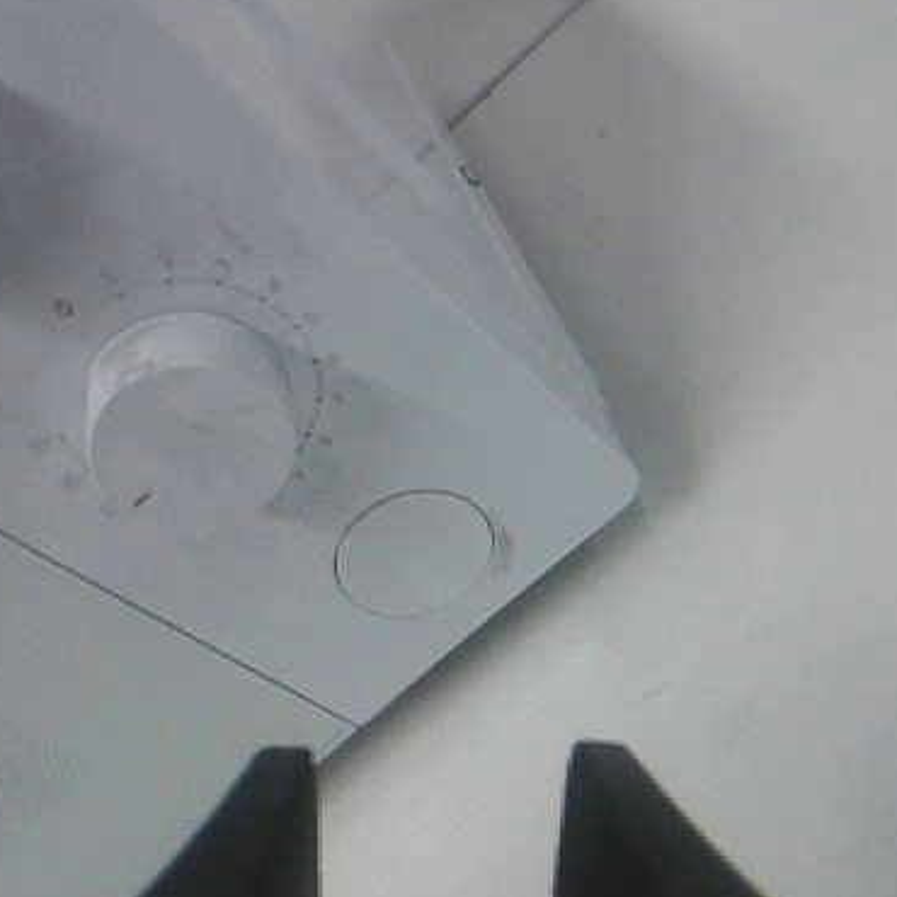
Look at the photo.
The round button at (415, 553) measures 3 cm across.
To grasp the timer knob at (190, 406), the gripper must open about 3 cm.
As the crow flies, the timer knob at (190, 406) to the round button at (415, 553) is 7 cm.
